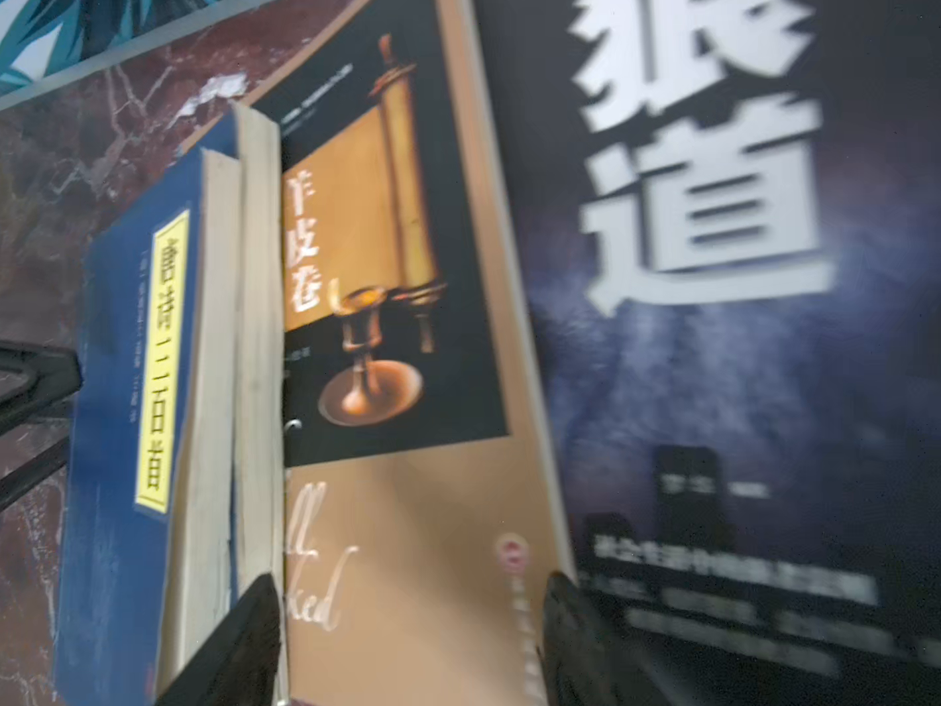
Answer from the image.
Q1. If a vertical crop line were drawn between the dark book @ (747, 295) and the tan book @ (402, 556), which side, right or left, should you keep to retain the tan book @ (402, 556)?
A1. left

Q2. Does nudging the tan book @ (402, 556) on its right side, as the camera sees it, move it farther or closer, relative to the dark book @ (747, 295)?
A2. farther

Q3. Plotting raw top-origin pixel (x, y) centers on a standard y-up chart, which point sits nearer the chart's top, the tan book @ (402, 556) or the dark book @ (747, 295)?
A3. the tan book

